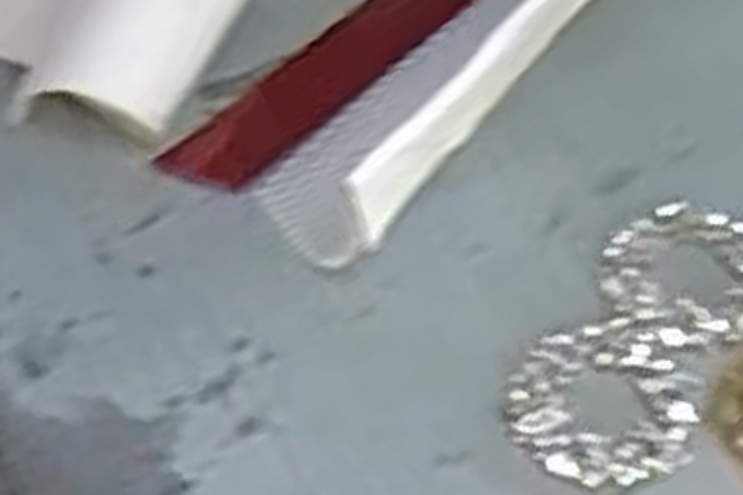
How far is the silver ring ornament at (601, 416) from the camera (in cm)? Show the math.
Edge pixels: (501, 405), (697, 405)
Actual size ≈ 5.4 cm
Size in pixels = 697 - 501 = 196 px
Focal length ≈ 1560 px
Distance from the camera = focal length × actual size / size in pixels = 1560 × 5.4 / 196 = 43.0 cm
